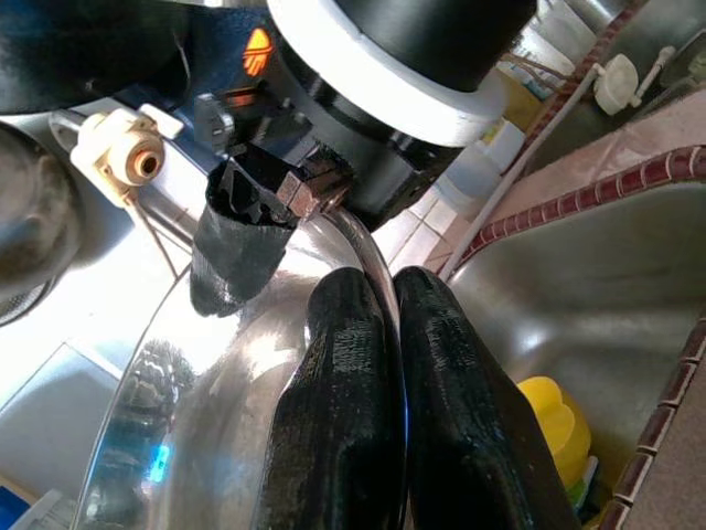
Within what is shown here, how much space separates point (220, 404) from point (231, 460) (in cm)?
2.6

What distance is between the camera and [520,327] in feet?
1.624

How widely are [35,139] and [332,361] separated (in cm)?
48.8

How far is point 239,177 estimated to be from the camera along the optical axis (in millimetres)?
118

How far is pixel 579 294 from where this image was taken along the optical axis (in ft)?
1.399

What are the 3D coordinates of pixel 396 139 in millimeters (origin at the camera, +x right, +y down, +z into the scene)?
(11, -31, 108)

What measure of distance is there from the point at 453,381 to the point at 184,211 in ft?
1.701

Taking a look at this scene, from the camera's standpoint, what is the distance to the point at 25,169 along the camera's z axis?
403mm

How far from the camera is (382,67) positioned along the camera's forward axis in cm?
9.0

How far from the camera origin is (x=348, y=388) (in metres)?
0.063

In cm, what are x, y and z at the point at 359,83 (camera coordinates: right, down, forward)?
(0.1, -3.8, 9.3)

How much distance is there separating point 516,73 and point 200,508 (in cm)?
66.8

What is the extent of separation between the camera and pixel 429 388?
6.4 cm

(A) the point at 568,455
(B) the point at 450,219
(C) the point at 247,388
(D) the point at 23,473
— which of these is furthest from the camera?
(B) the point at 450,219

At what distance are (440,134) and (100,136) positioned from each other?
1.043 ft

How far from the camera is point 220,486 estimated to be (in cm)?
18.1

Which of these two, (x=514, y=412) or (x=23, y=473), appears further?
(x=23, y=473)

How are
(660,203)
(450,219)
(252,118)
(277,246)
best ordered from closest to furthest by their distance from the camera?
(252,118) < (277,246) < (660,203) < (450,219)

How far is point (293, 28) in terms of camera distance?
92mm

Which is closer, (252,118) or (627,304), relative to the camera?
(252,118)

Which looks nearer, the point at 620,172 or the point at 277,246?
the point at 277,246

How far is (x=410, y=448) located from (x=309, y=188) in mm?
65

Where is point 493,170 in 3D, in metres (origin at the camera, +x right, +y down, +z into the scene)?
(0.169, -0.115, 0.535)
